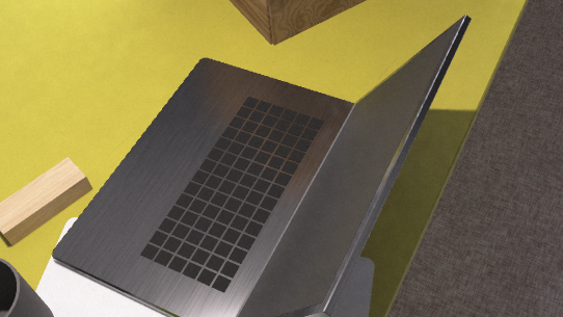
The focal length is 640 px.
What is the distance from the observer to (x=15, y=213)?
0.75 m

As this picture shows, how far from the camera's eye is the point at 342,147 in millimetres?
740

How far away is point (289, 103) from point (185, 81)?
0.15 meters

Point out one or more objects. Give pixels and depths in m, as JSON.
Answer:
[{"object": "block", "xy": [39, 201], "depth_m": 0.756}, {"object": "laptop", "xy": [252, 195], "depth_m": 0.758}]

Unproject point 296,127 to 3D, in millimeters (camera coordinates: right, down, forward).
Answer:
(19, -40, 817)

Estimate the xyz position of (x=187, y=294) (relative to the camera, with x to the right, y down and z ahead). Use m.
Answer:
(-0.102, 0.148, 0.687)

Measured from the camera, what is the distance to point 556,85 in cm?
165.9

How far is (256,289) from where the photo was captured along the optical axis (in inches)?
26.22

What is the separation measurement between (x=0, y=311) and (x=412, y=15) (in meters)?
0.68

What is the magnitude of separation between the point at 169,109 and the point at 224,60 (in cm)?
12.2

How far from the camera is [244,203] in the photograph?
29.62 inches

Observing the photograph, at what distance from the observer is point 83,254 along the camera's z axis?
0.73m

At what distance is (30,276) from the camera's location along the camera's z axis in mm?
727

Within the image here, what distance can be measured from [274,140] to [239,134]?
47 mm

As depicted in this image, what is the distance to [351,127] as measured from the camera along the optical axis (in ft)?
2.50
